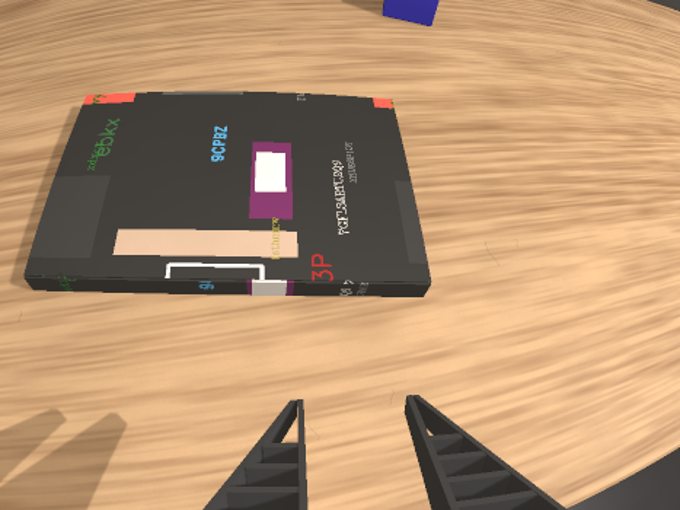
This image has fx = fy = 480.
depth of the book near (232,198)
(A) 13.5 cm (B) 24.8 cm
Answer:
(B) 24.8 cm
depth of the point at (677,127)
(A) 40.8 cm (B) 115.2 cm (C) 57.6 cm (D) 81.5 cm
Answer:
(A) 40.8 cm
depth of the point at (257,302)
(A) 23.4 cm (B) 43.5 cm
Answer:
(A) 23.4 cm
